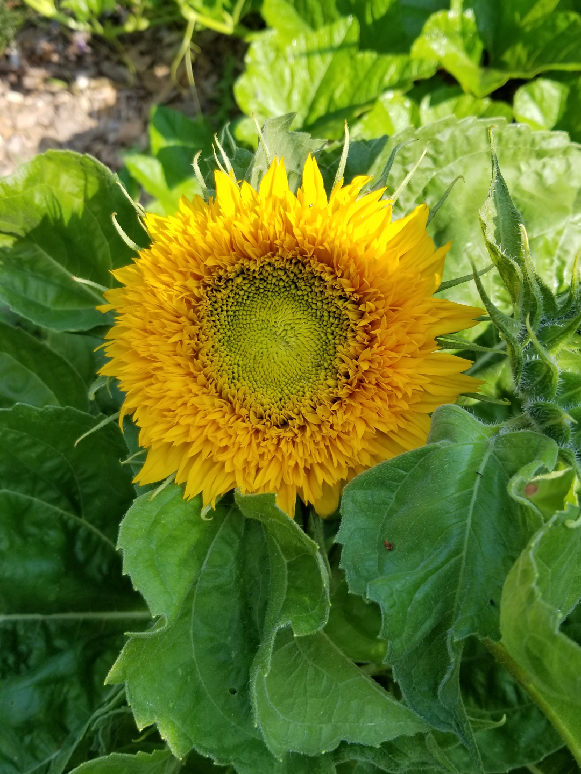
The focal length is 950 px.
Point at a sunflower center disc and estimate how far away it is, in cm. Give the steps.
Position in the image: (276, 332)
Edges: (256, 269), (298, 402)
Apparent size = √((298 - 256)² + (402 - 269)²) = 139 px
True size ≈ 5.6 cm
Depth = focal length × true size / apparent size = 950 × 5.6 / 139 = 38.3 cm
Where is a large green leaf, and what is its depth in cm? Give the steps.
Position in the image: (439, 550)
Edges: (411, 706), (465, 411)
Apparent size = √((465 - 411)² + (706 - 411)²) = 300 px
True size ≈ 10.5 cm
Depth = focal length × true size / apparent size = 950 × 10.5 / 300 = 33.2 cm
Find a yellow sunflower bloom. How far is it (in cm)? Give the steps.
Position in the image: (283, 337)
Edges: (126, 393), (438, 281)
Apparent size = √((438 - 126)² + (393 - 281)²) = 331 px
True size ≈ 13.0 cm
Depth = focal length × true size / apparent size = 950 × 13.0 / 331 = 37.3 cm
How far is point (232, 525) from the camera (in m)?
0.391
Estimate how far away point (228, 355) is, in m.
0.382
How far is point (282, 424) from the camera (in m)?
0.377
